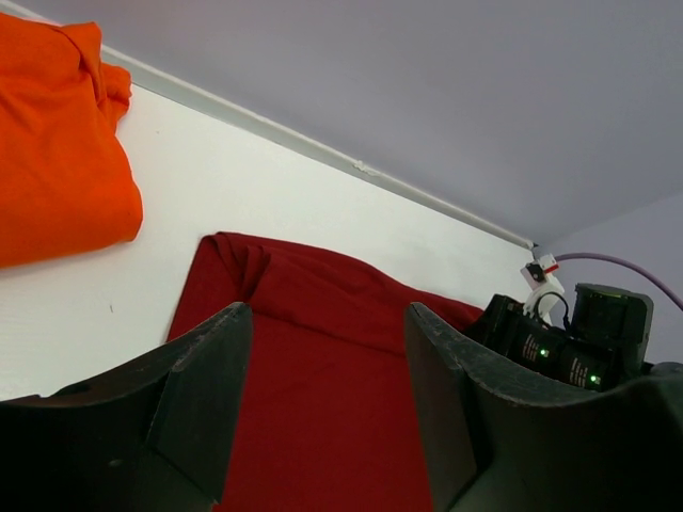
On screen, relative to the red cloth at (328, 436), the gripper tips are higher.
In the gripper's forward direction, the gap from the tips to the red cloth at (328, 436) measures 5 cm.
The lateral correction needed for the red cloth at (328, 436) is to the left.
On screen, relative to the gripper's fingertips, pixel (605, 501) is lower.
